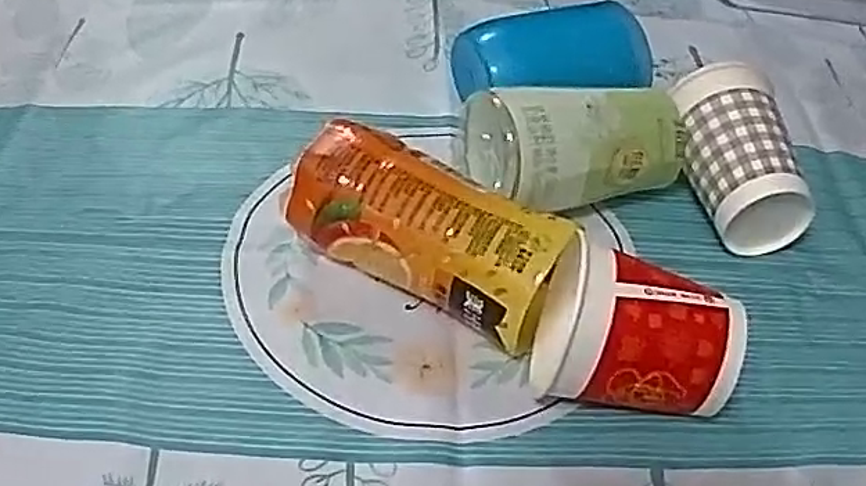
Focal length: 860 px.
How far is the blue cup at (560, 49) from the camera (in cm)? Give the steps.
True size ≈ 11.7 cm
Edges: (448, 58), (648, 42)
Size in pixels = √((648 − 448)² + (58 − 42)²) = 201 px
Distance = focal length × true size ÷ size in pixels = 860 × 11.7 ÷ 201 = 50.1 cm
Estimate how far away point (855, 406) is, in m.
0.372
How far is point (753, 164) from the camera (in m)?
0.401
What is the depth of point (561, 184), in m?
0.407
